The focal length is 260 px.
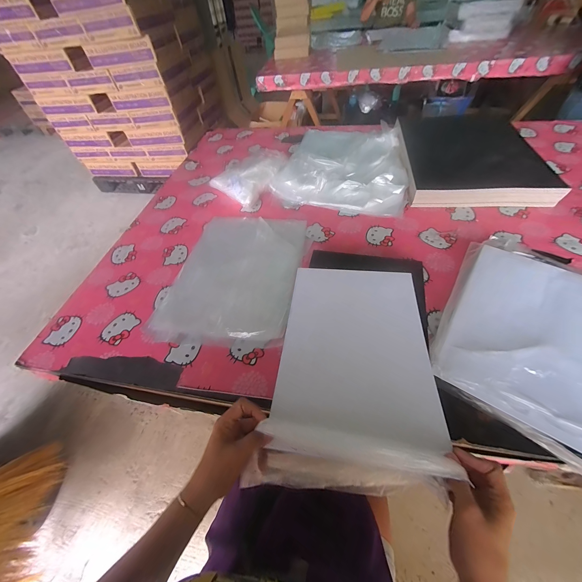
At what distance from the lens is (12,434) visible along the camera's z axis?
1.44 metres

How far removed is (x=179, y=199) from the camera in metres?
0.96

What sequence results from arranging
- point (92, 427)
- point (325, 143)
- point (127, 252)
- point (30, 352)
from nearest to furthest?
1. point (30, 352)
2. point (127, 252)
3. point (325, 143)
4. point (92, 427)

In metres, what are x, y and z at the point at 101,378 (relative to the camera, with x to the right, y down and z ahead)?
(-0.405, 0.188, 0.554)

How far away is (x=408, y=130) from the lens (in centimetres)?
100.3

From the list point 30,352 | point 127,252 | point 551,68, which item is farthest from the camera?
point 551,68

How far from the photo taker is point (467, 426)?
434mm

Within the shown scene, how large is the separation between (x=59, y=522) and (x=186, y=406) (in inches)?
52.84

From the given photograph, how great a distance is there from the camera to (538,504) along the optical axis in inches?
42.37

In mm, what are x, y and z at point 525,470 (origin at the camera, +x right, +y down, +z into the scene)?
(1025, 785, 1134)

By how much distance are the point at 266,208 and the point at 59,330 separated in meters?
0.66

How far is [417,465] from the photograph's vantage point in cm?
32.7

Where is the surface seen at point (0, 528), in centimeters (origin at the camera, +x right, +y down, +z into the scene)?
(-108.0, 88.5, 96.5)

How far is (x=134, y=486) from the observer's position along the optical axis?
120.5 cm

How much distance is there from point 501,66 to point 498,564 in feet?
8.43

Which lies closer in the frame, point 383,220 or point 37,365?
point 37,365

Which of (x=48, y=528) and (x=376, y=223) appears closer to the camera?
(x=376, y=223)

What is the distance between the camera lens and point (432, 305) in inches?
22.75

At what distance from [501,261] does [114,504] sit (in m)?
1.77

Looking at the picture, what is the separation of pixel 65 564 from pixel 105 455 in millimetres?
390

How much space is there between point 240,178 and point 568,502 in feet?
5.83

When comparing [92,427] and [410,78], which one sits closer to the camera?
[92,427]

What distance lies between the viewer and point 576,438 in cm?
39.0
